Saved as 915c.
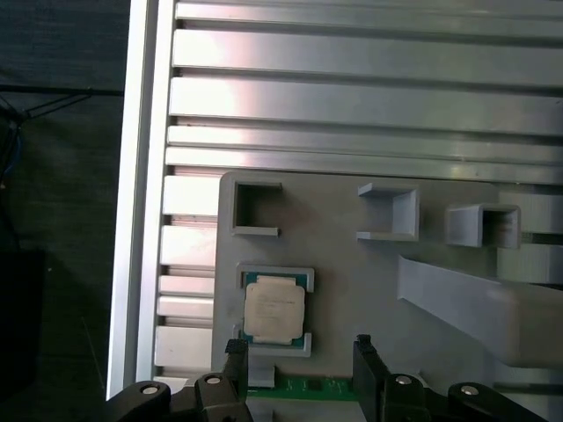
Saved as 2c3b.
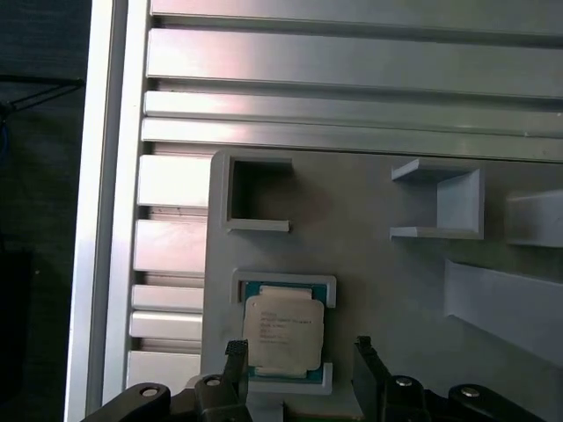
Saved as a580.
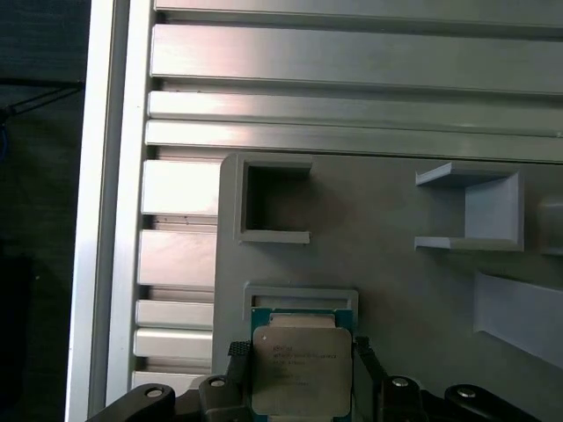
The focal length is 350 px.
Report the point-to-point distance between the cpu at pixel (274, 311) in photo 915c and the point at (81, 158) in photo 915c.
Somewhere around 1149 millimeters.

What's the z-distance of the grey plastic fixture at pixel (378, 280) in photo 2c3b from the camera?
204 millimeters from the camera.

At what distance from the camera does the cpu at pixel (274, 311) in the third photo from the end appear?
It's roughly 252 millimeters from the lens.

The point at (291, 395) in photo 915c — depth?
The point at (291, 395) in photo 915c sits about 240 millimeters away.

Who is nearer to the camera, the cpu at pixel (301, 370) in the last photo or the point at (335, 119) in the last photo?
The cpu at pixel (301, 370) in the last photo sits closer.

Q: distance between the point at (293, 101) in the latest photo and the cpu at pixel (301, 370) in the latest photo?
Straight line: 142 millimeters.

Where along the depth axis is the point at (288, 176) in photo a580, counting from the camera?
Close to 180 millimeters.

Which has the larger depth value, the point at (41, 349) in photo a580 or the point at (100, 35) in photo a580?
The point at (41, 349) in photo a580 is more distant.

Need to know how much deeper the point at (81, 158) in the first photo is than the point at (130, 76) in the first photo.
Roughly 877 millimeters.

